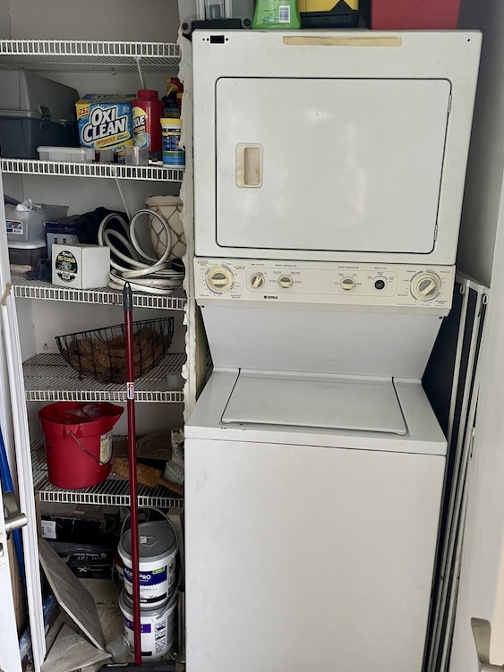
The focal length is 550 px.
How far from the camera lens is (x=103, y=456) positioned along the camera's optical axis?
203 centimetres

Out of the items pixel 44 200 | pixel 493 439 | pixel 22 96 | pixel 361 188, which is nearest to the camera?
pixel 493 439

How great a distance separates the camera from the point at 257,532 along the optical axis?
1599 millimetres

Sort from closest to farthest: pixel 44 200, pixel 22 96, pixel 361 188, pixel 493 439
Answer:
1. pixel 493 439
2. pixel 361 188
3. pixel 22 96
4. pixel 44 200

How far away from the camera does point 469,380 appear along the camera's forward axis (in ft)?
4.98

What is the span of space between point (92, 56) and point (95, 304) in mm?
952

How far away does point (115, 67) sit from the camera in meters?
2.02

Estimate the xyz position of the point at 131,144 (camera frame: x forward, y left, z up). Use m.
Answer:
(1.85, 0.40, 0.64)

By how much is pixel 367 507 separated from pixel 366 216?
31.7 inches

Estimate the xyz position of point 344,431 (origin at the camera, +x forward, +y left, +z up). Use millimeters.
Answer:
(1525, -254, -263)

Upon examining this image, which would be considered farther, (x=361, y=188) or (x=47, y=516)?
(x=47, y=516)

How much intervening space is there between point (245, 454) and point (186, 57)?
113 centimetres

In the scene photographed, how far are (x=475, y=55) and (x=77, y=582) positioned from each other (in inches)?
87.5

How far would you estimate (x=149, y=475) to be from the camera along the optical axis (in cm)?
210

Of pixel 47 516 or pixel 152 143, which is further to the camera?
pixel 47 516

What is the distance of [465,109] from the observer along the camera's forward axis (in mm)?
1428

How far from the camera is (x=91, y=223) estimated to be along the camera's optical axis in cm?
196

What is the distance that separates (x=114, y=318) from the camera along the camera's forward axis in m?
2.32

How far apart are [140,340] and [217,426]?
2.29 feet

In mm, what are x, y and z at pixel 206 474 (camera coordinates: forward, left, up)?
(1582, 129, -393)

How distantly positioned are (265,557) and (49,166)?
137 cm

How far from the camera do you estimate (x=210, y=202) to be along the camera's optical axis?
5.13 ft

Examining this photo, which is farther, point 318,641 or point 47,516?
point 47,516
